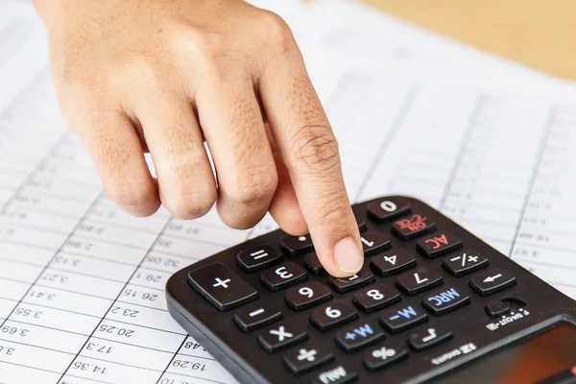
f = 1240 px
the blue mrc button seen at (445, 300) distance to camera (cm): 38.5
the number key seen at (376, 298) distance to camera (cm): 38.7
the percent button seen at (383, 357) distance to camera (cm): 36.3
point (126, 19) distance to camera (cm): 40.9
